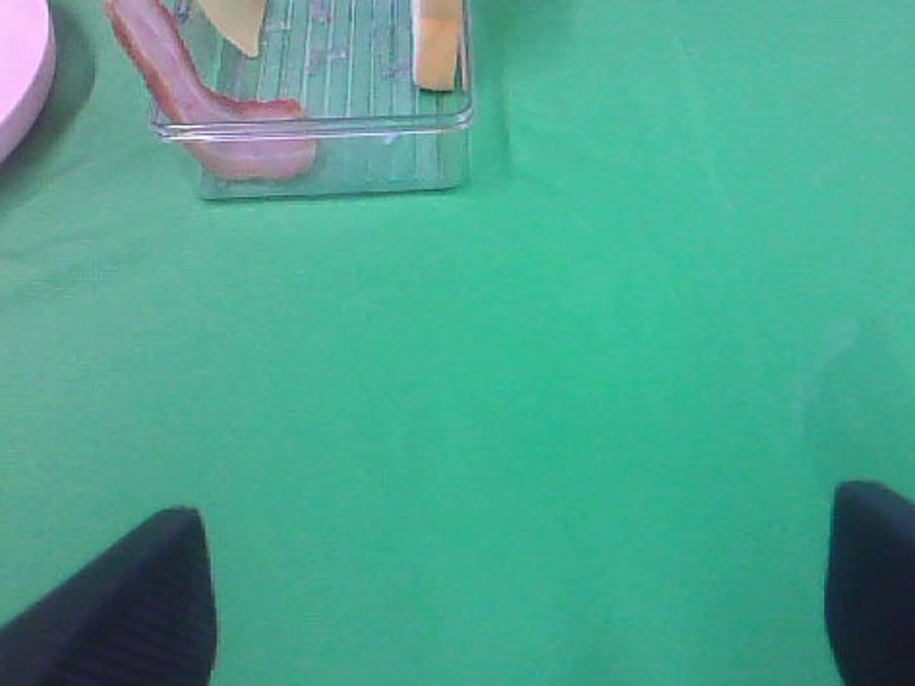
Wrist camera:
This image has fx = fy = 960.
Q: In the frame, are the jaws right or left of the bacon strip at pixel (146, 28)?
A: right
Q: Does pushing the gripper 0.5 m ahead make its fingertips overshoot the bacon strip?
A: yes
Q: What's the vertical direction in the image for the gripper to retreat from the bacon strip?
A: down
